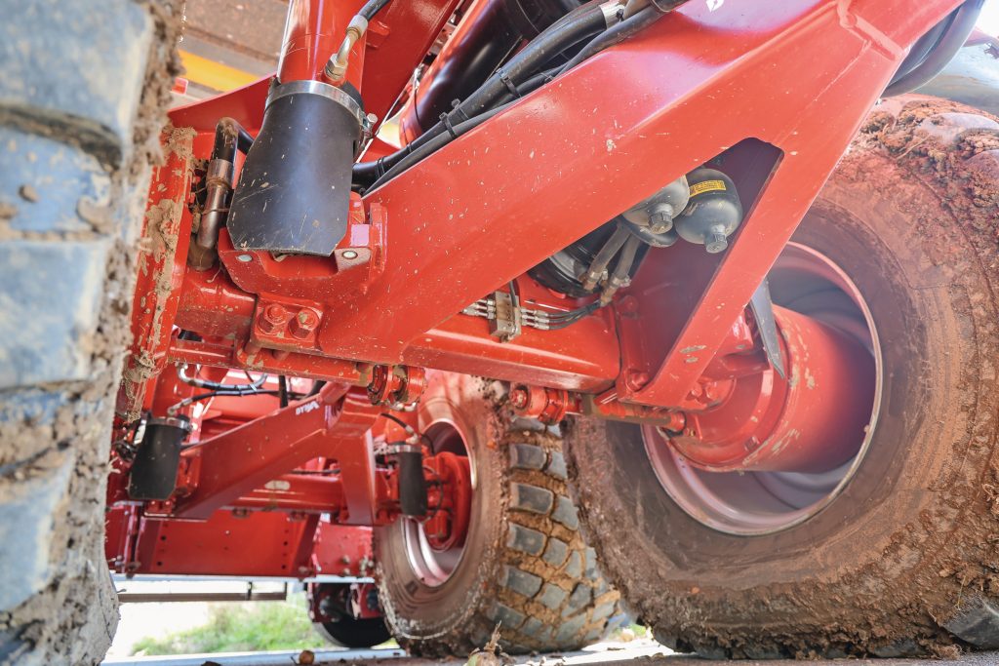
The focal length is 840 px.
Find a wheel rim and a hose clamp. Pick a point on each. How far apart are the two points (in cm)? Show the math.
Wheel rim: at (779, 489), depth ≈ 209.2 cm
Hose clamp: at (320, 92), depth ≈ 130.3 cm
Difference across the image ≈ 124.3 cm
Depth difference = 209.2 − 130.3 = 78.9 cm
Distance = √(difference across the image² + depth difference²) = √(124.3² + 78.9²) = 147.2 cm
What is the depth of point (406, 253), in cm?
139.7
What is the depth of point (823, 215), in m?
1.712
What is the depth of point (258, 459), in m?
2.245
